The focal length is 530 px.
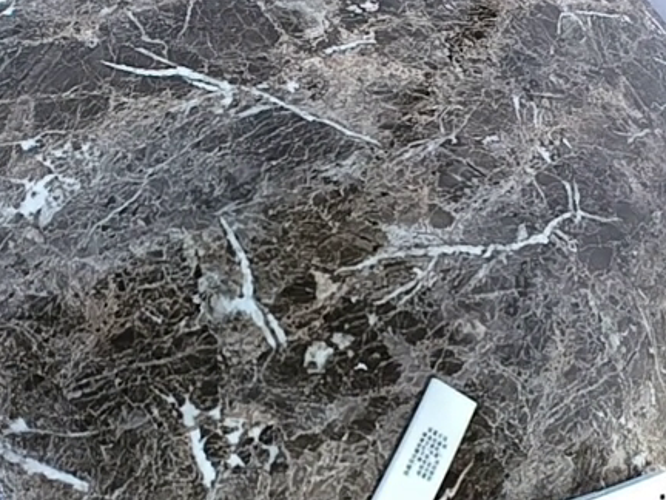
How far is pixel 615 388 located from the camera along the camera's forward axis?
0.298 metres

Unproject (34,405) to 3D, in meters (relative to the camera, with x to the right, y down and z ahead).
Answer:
(-0.131, 0.068, 0.201)

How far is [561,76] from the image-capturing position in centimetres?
40.1

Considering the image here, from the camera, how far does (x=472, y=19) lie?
0.393 m

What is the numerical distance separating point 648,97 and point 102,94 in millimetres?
475

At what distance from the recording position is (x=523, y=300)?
300 mm

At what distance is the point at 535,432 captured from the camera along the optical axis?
0.269 metres

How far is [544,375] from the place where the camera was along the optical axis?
0.285 m

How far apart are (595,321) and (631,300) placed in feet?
0.145

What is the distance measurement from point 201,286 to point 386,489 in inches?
5.14

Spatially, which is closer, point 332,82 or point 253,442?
point 253,442

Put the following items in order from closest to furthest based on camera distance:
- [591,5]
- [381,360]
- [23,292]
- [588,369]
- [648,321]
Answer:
[23,292]
[381,360]
[588,369]
[648,321]
[591,5]

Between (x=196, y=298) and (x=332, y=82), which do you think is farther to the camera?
(x=332, y=82)

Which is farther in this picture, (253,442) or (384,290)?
(384,290)

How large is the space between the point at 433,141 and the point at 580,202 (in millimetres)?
119

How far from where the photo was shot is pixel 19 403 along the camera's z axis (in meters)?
0.199

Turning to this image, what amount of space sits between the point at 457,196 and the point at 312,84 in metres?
0.111

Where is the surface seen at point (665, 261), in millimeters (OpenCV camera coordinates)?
(260, 7, 359)

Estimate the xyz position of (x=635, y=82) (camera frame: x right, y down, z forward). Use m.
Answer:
(0.299, -0.164, 0.445)

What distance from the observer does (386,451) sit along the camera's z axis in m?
0.242

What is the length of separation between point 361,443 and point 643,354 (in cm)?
21.5

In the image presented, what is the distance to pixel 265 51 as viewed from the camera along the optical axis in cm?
31.4

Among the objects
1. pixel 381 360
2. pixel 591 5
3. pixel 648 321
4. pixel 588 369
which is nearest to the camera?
pixel 381 360
